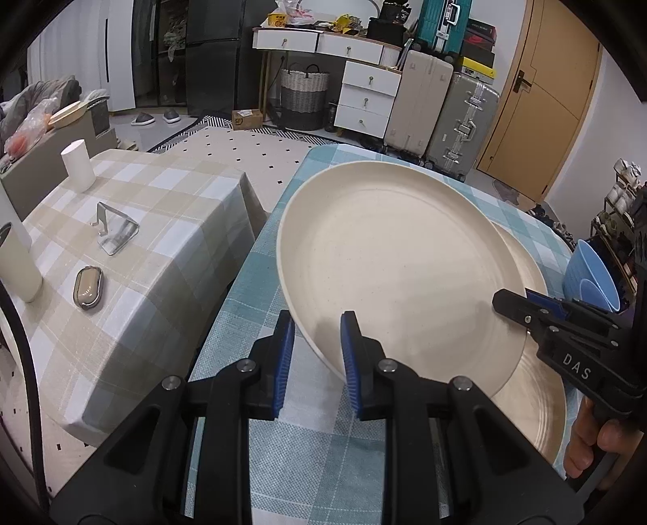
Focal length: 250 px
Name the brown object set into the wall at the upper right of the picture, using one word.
Door
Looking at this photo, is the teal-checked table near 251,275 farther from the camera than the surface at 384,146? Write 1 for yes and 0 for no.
0
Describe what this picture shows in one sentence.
A black gripper with blue-edged fingers is at a large cream plate above a teal-checked table, with a beige-checked table to the left and suitcases, a white desk and a door in the background.
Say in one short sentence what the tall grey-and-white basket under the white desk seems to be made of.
It seems to be made of a woven material.
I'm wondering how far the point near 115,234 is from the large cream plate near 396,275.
approximately 541 mm
